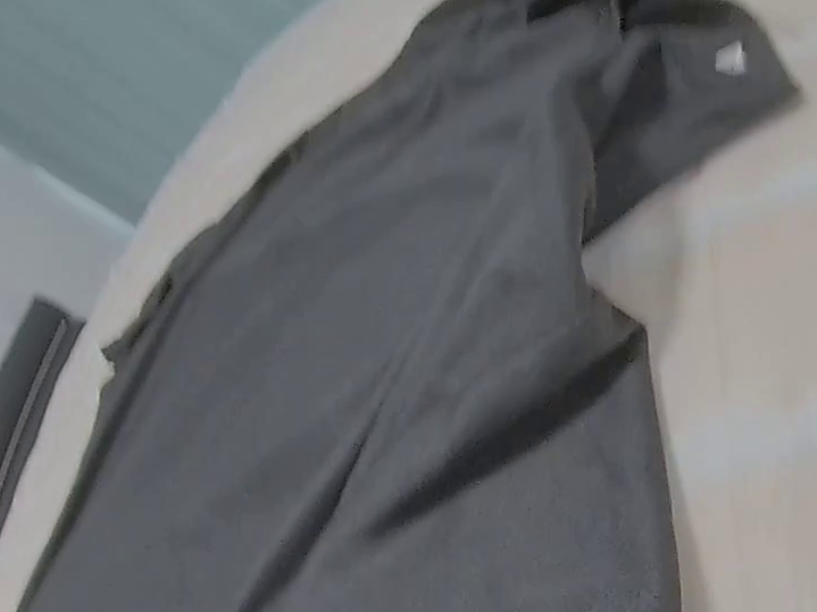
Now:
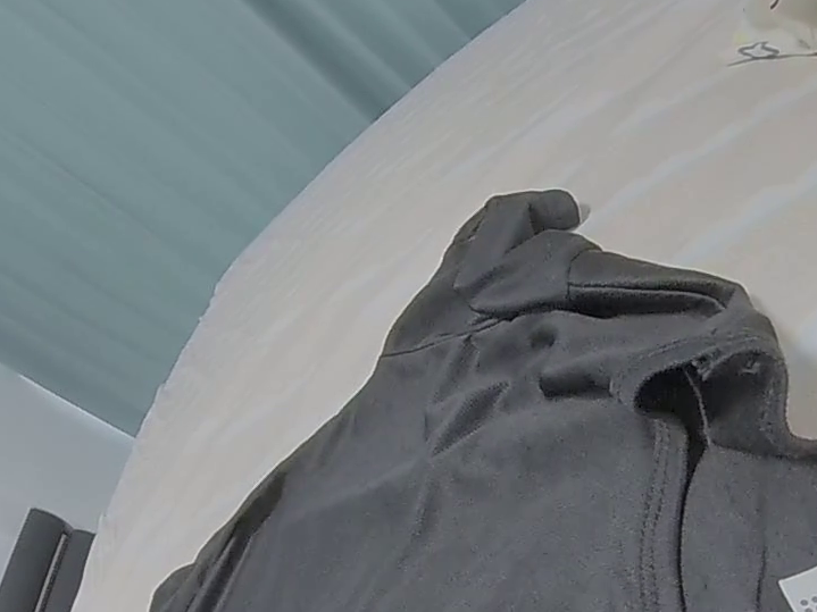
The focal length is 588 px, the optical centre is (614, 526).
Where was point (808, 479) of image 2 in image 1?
[690, 34]
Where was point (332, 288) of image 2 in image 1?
[364, 31]
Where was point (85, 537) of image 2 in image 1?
[78, 324]
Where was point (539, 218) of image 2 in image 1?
out of view
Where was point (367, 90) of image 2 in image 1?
out of view
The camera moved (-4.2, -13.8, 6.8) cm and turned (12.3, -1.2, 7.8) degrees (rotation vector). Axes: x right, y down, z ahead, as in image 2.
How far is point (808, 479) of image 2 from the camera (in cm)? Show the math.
In image 1: (690, 34)
Lens distortion: too large to triangulate
Depth by eye ~ 15.5 cm
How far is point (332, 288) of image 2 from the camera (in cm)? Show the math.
In image 1: (364, 31)
Lens distortion: too large to triangulate
Depth by eye ~ 49.8 cm
